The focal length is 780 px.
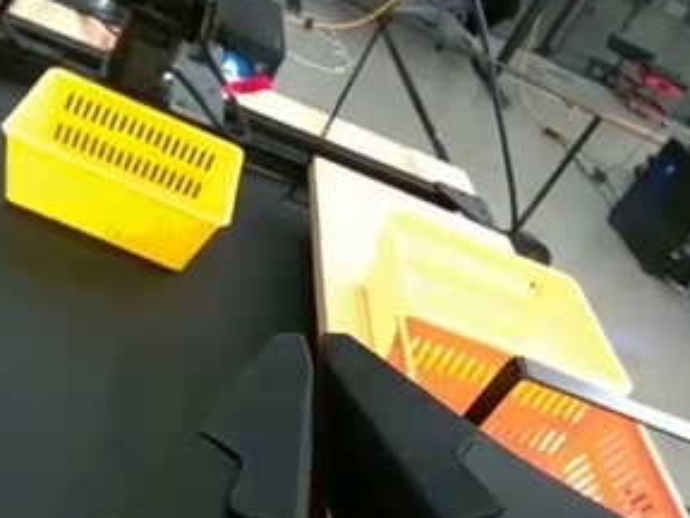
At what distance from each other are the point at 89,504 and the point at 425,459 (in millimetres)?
318

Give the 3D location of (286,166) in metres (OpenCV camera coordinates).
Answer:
(-0.055, -0.083, 0.702)

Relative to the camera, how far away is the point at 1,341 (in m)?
0.396

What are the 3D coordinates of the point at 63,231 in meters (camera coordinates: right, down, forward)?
(-0.183, -0.018, 0.492)

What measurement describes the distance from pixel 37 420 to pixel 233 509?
0.345 metres

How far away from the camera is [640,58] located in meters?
4.271

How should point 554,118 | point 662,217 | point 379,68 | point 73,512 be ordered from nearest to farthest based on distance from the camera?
point 73,512
point 662,217
point 379,68
point 554,118

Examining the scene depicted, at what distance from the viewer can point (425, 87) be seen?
155.20 inches

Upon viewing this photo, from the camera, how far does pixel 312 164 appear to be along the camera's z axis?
657 millimetres

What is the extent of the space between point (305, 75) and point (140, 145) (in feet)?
9.251

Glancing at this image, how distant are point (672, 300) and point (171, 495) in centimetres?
347.0

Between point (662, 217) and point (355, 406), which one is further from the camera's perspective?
point (662, 217)

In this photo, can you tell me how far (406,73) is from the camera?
393.5 cm

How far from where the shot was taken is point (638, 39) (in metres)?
4.240

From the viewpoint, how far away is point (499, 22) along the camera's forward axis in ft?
13.641

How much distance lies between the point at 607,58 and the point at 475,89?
691 millimetres

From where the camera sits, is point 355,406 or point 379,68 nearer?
point 355,406

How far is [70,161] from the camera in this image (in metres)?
0.455

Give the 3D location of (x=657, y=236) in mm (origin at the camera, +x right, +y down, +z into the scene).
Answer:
(1286, -96, 3443)

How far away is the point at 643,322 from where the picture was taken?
2996 mm

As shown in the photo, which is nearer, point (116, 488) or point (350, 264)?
point (116, 488)

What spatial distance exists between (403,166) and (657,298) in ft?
8.876

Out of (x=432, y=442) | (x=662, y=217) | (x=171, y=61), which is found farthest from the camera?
(x=662, y=217)
